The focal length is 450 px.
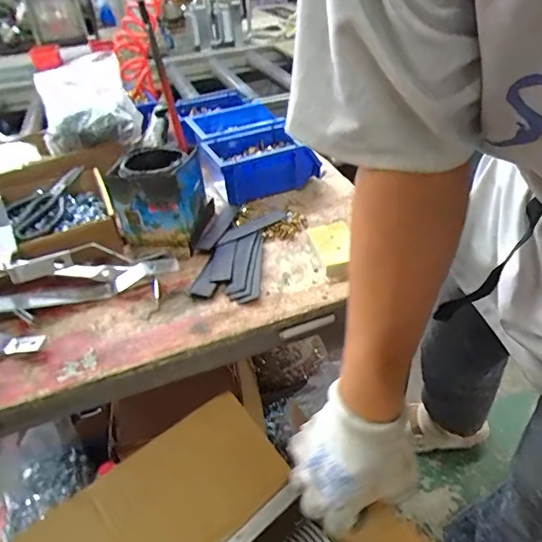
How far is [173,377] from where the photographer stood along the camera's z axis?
1.526 feet

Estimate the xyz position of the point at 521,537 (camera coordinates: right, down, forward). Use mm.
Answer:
(338, 361, 602)

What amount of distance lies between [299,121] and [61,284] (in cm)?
35.1

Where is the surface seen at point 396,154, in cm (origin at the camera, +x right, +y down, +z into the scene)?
(9.2, -8.6, 32.7)

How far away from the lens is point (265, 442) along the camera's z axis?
1.890ft

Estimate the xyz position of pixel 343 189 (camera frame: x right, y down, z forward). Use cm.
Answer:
(10.9, -12.2, 67.0)

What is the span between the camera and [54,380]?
1.384ft

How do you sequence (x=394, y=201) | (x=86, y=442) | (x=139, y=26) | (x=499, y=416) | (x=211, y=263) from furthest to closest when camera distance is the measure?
(x=499, y=416), (x=139, y=26), (x=86, y=442), (x=211, y=263), (x=394, y=201)

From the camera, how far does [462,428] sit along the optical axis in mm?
1008

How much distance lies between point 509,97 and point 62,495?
2.822ft

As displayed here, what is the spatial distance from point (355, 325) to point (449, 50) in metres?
0.207

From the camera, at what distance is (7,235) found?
1.967 feet

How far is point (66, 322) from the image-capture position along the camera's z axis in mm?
489

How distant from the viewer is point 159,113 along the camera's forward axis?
2.762 feet

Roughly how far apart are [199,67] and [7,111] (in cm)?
71.2

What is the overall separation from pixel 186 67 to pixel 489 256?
144.5cm

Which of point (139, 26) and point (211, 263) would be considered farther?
point (139, 26)

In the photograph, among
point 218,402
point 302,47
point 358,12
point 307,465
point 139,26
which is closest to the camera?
point 358,12

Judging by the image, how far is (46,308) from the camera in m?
0.490

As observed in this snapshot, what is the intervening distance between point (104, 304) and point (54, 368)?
96mm

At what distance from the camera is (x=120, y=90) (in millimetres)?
919

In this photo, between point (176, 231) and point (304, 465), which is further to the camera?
point (176, 231)

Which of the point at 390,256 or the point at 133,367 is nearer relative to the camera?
the point at 390,256
